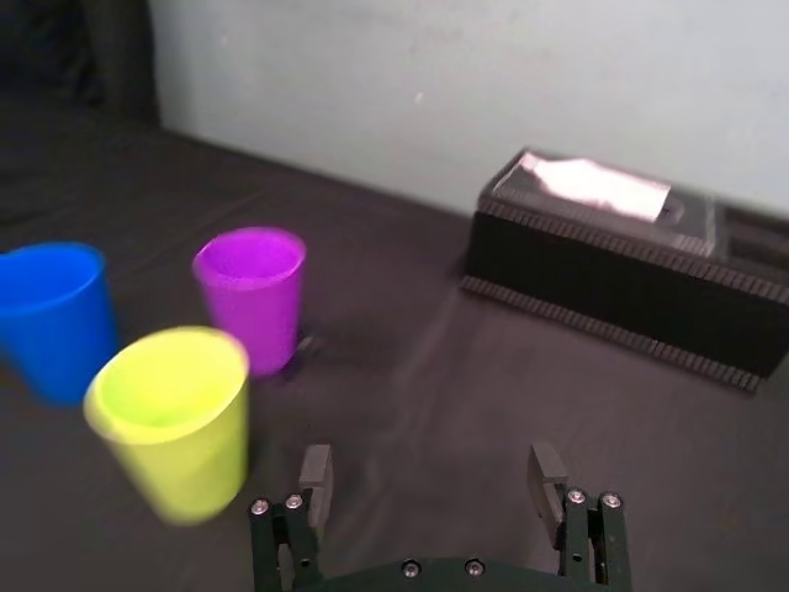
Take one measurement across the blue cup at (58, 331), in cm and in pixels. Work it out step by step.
True span ≈ 9.9 cm
Endpoints: (58, 243), (58, 403)
Apparent span = 403 − 243 = 160 px
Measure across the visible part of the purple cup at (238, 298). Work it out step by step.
True span ≈ 5.8 cm
Endpoints: (204, 295), (300, 305)
Apparent span = √((300 − 204)² + (305 − 295)²) = 97 px
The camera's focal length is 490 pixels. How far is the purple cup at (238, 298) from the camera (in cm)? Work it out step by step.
Depth = focal length × true span ÷ apparent span = 490 × 5.8 ÷ 97 = 29.3 cm
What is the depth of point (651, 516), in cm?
27.4
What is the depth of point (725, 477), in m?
0.298
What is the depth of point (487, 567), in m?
0.120
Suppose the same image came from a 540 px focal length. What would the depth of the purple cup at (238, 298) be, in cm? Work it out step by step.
Depth = focal length × true span ÷ apparent span = 540 × 5.8 ÷ 97 = 32.3 cm
